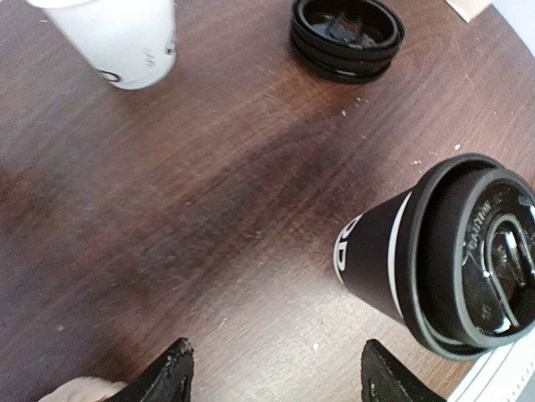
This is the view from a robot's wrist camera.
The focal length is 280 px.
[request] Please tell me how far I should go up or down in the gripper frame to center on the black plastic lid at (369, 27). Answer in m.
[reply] up 0.147 meters
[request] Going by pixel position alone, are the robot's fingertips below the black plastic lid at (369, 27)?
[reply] yes
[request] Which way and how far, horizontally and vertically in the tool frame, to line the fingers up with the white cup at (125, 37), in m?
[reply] left 0.090 meters, up 0.126 meters
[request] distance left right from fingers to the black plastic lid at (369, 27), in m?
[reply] right 0.077 meters
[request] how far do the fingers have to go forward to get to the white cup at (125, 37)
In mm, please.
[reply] ~95 millimeters
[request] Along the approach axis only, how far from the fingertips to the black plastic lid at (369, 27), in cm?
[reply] ~18.0 centimeters
